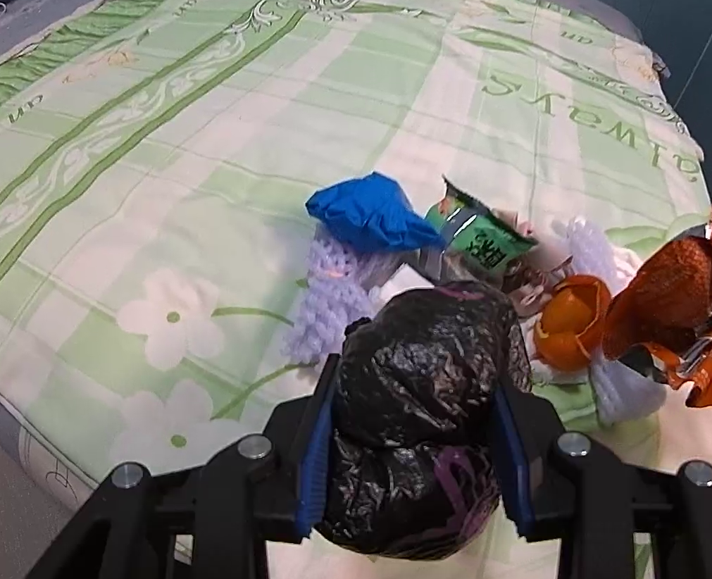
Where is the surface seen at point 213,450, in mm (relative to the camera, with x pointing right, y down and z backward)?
(-76, 84, -208)

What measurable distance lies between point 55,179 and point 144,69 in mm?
231

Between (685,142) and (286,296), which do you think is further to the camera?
(685,142)

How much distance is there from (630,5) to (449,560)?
1.805 m

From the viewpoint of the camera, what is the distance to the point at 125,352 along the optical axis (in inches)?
9.25

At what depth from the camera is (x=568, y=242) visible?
28.0 centimetres

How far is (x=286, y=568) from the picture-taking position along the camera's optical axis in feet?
0.566

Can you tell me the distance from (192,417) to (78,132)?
346 millimetres

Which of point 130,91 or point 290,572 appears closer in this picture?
point 290,572

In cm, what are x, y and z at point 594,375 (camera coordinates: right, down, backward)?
(14.5, 5.6, -23.5)

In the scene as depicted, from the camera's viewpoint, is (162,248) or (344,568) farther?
(162,248)

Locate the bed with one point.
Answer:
(201, 145)

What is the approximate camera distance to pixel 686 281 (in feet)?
0.421

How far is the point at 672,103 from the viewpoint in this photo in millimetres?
1302

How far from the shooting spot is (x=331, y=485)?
0.091m

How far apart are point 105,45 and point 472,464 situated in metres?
0.733

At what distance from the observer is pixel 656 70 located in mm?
782

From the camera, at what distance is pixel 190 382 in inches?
9.15
